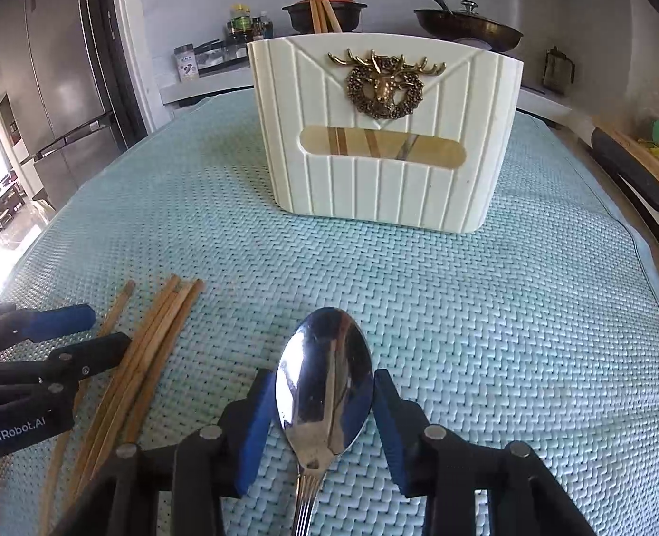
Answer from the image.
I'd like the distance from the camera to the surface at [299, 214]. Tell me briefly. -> 8.3 inches.
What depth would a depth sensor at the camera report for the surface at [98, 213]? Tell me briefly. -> Maybe 10.0 inches.
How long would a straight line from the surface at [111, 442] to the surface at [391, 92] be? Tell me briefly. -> Approximately 8.8 inches.
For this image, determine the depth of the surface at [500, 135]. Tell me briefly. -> It's roughly 5.2 inches from the lens.
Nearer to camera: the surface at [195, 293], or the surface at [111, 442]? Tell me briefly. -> The surface at [111, 442] is nearer the lens.
